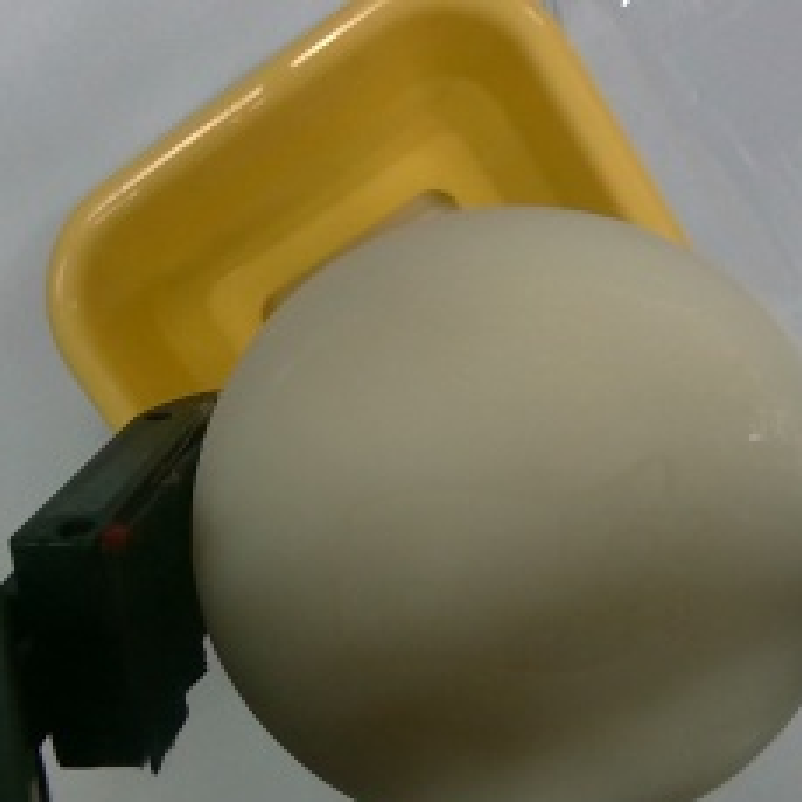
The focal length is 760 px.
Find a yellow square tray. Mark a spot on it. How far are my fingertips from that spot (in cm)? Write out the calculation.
Where the fingertips would meet: at (492, 471), depth ≈ 11.4 cm
Yellow square tray: at (425, 110), depth ≈ 13.2 cm
Ahead = object depth - fingertip depth = 13.2 - 11.4 = 1.8 cm
Right of the fingertips ≈ -1.0 cm
Down from the fingertips ≈ -6.1 cm
Distance = sqrt(ahead^2 + right^2 + down^2) = sqrt(1.8^2 + (-1.0)^2 + (-6.1)^2) = 6.4 cm
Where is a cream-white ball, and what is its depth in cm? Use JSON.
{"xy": [523, 488], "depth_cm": 7.0}
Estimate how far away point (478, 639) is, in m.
0.07
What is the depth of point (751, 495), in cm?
7.1
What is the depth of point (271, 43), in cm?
14.7
